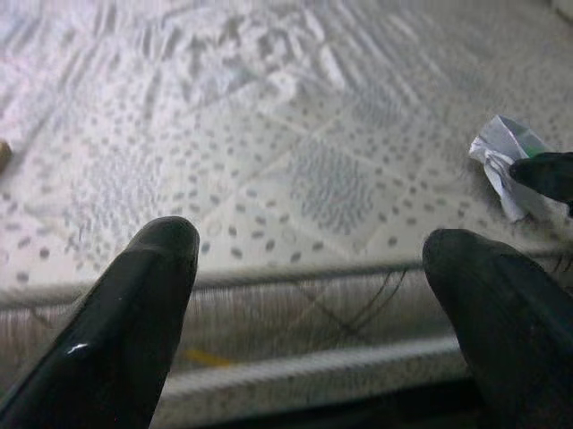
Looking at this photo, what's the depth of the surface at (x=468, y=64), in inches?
19 in
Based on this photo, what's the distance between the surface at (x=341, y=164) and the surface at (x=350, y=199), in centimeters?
4 cm
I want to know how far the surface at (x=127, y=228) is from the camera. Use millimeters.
239 mm
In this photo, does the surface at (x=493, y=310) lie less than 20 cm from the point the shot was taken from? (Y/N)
Y
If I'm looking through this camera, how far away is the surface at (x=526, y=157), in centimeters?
26 cm
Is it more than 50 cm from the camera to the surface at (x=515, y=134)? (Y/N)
N
